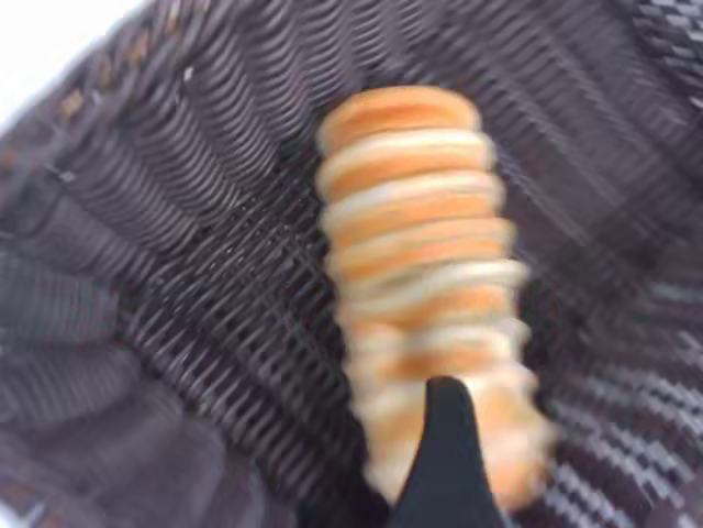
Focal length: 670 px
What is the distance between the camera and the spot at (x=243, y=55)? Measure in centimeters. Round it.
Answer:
21
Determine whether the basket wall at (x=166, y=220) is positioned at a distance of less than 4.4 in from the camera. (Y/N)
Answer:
N
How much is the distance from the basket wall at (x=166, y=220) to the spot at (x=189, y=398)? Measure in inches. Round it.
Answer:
3
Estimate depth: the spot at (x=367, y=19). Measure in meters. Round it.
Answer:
0.26
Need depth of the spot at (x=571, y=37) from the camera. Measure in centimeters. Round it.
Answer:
30
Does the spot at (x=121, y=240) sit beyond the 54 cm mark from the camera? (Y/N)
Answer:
N
